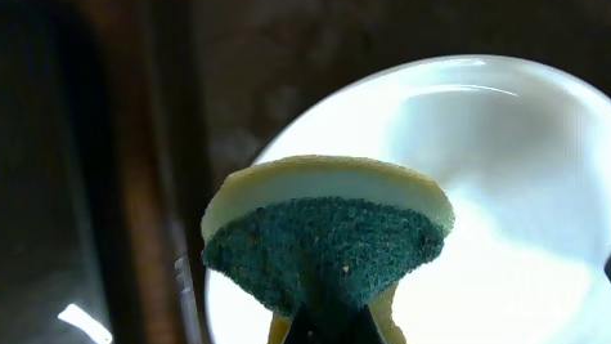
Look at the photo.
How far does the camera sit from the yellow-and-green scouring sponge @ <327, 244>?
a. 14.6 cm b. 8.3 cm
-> b
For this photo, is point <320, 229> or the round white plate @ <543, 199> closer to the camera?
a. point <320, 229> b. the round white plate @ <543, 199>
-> a
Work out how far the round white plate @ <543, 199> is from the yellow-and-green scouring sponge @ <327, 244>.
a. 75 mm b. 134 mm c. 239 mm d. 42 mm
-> b
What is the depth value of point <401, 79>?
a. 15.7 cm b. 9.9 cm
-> a
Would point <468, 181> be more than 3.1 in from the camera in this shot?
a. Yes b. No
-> a
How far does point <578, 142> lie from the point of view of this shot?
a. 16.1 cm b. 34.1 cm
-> a
